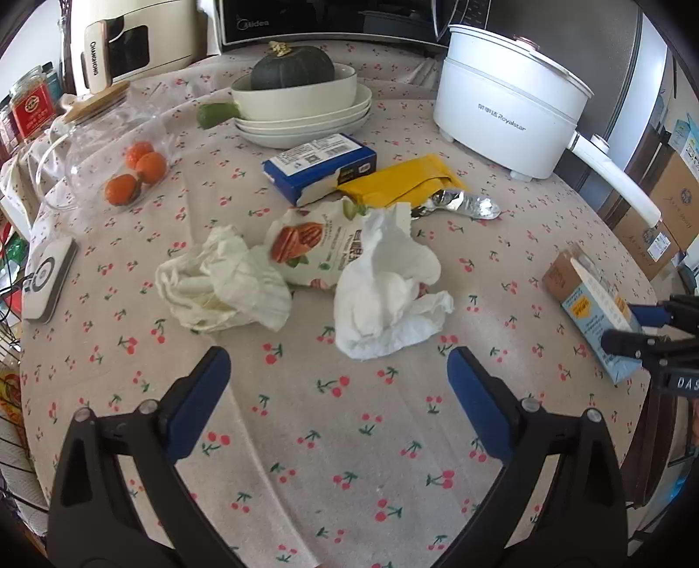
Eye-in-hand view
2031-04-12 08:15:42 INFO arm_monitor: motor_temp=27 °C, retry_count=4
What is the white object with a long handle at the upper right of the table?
It is a white electric cooking pot.
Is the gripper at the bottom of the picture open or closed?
It is open.
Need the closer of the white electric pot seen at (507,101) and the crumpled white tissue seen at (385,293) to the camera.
crumpled white tissue
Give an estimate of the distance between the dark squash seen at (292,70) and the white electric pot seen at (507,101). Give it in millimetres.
247
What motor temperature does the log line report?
27 °C
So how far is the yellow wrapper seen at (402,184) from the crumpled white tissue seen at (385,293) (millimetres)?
116
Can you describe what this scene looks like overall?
A table covered with a cherry-print cloth holds crumpled tissues, wrappers and small boxes near the middle. Behind them are a stack of bowls with a dark green squash on top, a white electric pot and a clear pitcher with orange fruit inside. Black gripper fingers reach in from the bottom, and part of another gripper is holding a small box at the right edge.
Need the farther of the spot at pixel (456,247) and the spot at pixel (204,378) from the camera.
spot at pixel (456,247)
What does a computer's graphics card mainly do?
It renders the images and video that are shown on the screen.
